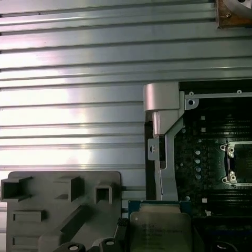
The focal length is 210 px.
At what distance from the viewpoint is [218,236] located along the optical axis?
1.087 ft

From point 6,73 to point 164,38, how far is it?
323mm

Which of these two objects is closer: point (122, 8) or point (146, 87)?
point (146, 87)

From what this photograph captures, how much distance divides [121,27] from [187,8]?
132 mm

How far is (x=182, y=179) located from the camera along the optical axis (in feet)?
1.16

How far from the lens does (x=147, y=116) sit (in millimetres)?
264

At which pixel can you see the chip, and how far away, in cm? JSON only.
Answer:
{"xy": [162, 231], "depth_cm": 13.9}

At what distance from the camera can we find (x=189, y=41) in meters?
0.40

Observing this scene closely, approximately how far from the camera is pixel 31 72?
41.8cm

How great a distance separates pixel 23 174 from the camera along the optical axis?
15.51 inches

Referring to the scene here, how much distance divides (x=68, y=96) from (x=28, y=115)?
8.9 centimetres

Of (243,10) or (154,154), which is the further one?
(243,10)

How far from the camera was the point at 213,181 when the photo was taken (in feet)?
1.14

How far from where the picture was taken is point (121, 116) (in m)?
0.39

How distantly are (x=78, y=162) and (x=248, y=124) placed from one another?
0.31 metres

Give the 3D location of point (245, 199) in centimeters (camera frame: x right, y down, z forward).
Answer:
(19.8, 12.2, 33.9)

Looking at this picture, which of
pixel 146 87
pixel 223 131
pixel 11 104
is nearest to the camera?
pixel 146 87

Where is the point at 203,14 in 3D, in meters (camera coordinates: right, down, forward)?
(0.148, -0.214, 0.398)
